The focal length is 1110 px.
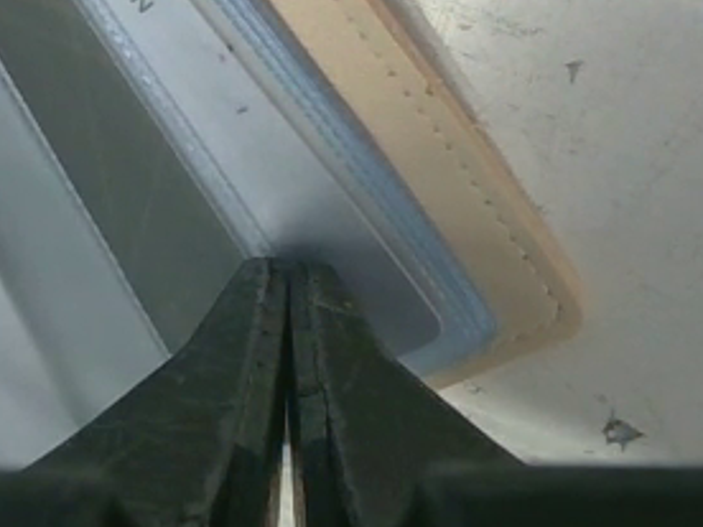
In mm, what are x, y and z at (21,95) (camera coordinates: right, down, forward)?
(-44, -22, 144)

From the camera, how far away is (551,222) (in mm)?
144

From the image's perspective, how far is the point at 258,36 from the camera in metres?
0.13

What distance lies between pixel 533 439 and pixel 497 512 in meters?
0.13

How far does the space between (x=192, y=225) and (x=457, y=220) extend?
3.5 centimetres

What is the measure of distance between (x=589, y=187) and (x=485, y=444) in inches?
2.46

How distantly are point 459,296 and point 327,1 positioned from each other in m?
0.04

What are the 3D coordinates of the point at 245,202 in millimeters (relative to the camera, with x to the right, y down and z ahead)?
(-14, -8, 145)

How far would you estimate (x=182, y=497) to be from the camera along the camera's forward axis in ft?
0.24

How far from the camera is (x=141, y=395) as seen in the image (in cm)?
9.6

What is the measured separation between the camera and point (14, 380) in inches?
6.70

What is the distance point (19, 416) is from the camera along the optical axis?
0.17 metres

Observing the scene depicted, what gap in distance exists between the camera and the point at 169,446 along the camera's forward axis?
84 mm

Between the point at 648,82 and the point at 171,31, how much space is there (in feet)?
0.19

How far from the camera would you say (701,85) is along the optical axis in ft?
0.42

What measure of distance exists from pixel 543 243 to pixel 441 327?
17 millimetres

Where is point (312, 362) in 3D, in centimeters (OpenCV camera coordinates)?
(-0.4, 0.9, 10.5)

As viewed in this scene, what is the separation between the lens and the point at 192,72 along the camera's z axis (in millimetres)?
138
